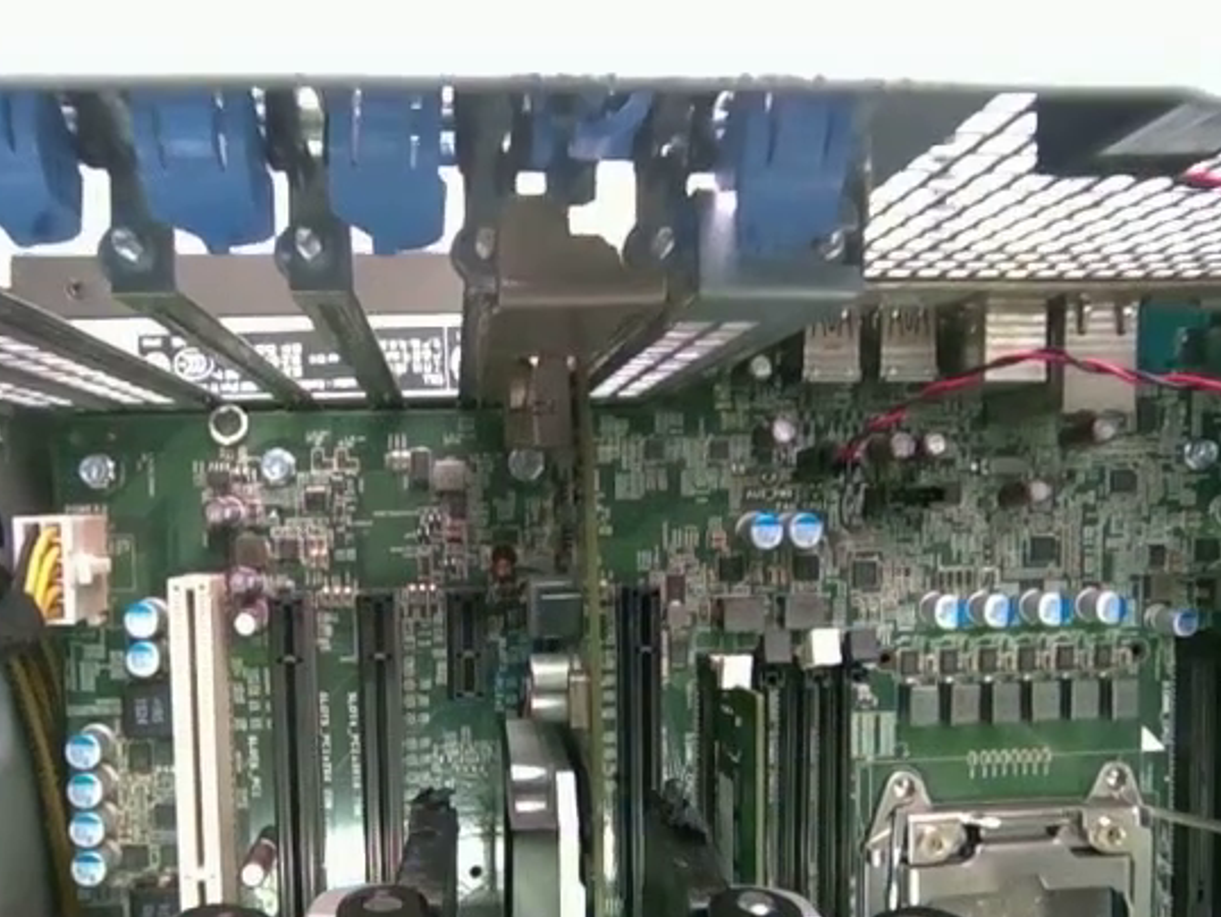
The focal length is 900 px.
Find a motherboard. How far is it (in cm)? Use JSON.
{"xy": [886, 645], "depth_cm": 22.0}
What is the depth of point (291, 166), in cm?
9.8
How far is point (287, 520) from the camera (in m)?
0.211
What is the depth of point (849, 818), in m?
0.219
